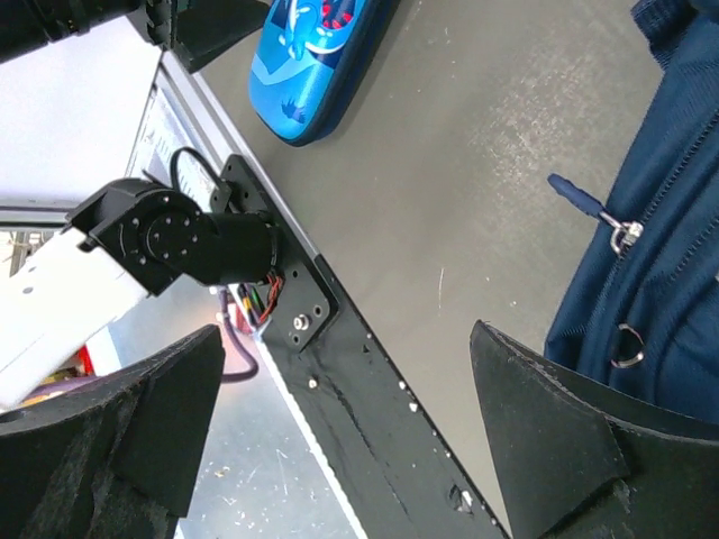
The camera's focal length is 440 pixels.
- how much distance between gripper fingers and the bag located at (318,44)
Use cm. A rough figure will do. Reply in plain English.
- From the fingertips, the distance to the bag located at (318,44) comes to 22 cm.
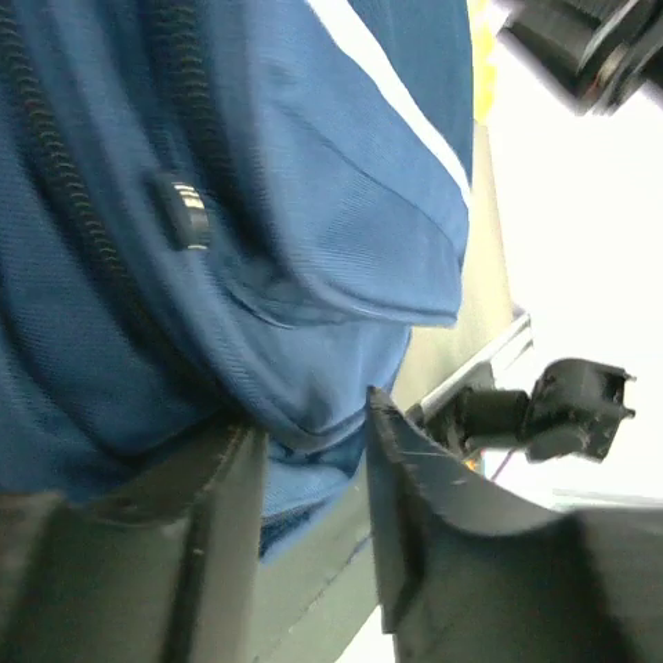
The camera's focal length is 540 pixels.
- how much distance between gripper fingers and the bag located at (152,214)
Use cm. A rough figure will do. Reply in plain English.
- From the fingertips, the distance to the bag comes to 7 cm.
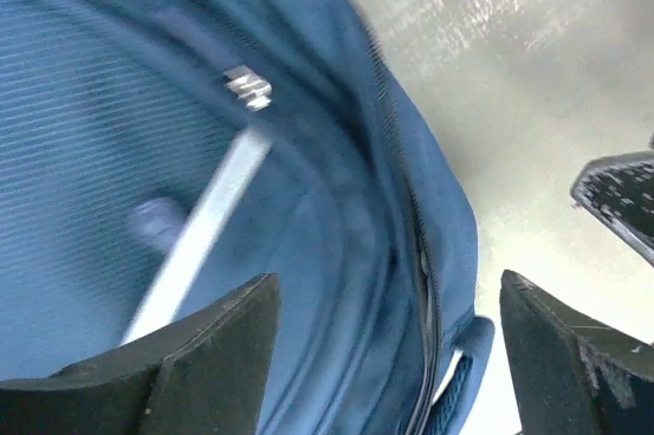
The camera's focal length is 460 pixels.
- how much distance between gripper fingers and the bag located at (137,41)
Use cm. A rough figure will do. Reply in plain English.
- From the fingertips, the distance to the bag located at (137,41) comes to 15 cm.
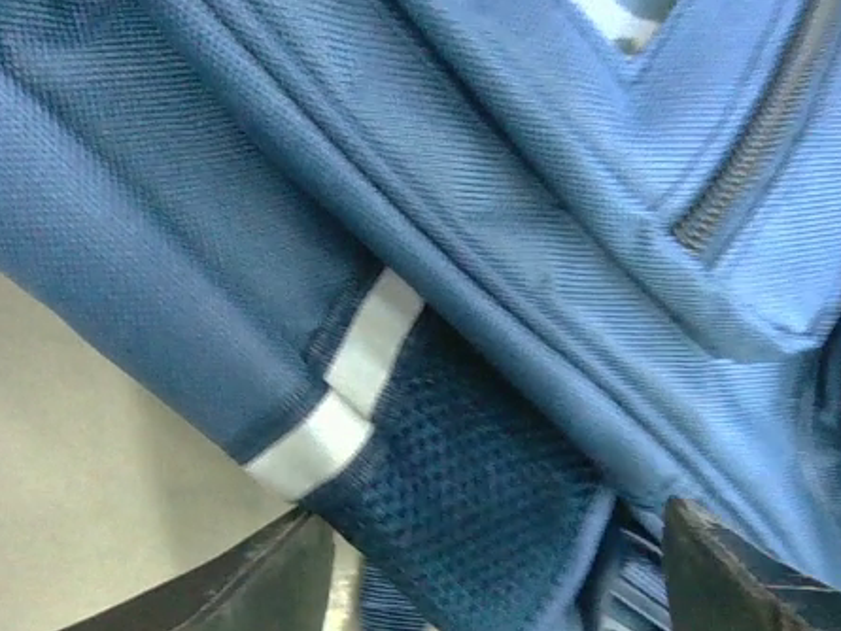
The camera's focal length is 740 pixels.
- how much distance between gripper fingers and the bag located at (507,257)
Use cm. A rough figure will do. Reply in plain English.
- From the fingertips, the distance to the bag comes to 5 cm.
